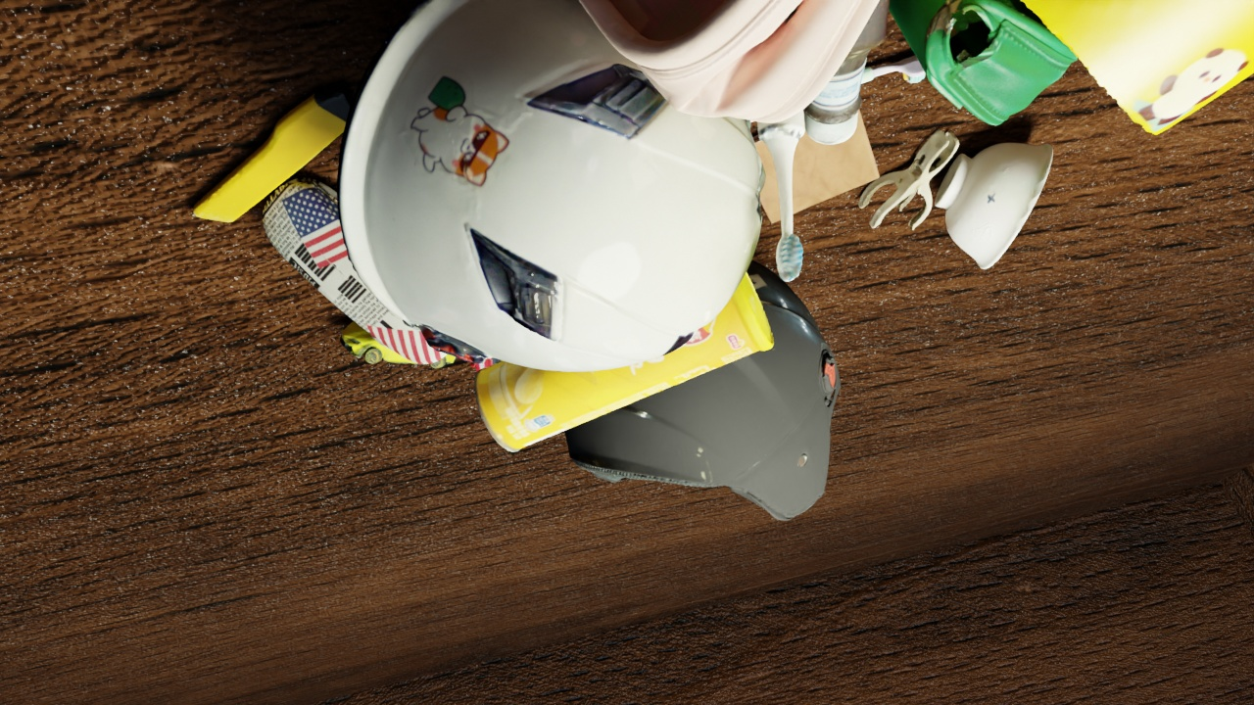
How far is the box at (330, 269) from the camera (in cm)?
64.2
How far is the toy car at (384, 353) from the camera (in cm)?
79.8
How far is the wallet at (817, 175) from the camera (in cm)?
73.9
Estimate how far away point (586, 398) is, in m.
0.62
